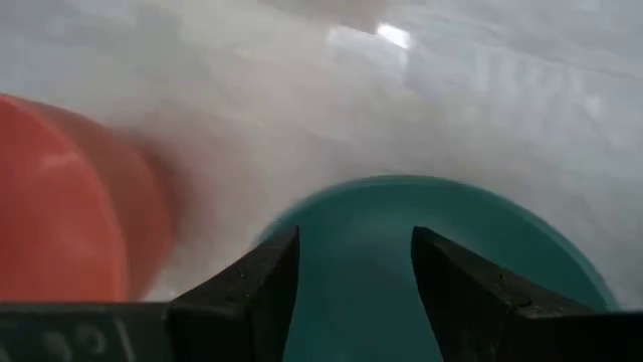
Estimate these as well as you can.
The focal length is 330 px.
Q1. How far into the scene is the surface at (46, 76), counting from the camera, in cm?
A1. About 23.6 centimeters.

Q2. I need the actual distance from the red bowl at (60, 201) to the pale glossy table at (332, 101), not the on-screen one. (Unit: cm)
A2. About 19.8 centimeters.

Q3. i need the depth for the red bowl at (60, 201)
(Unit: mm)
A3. About 222 millimeters.

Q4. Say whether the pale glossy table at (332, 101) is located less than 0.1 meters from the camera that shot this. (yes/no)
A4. No.

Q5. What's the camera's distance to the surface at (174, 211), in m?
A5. About 0.232 meters.

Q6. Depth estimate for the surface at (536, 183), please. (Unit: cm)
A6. About 17.7 centimeters.

